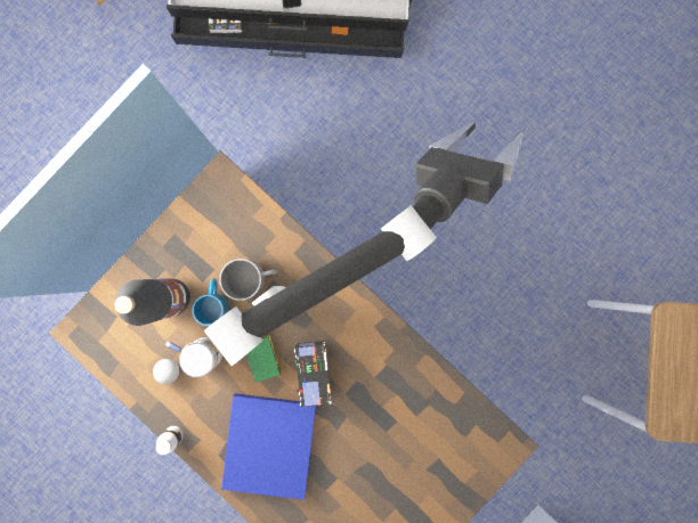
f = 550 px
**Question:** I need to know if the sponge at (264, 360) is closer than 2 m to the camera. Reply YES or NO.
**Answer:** YES

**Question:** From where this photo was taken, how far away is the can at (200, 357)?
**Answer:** 1.15 m

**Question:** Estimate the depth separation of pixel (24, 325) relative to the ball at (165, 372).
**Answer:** 0.94 m

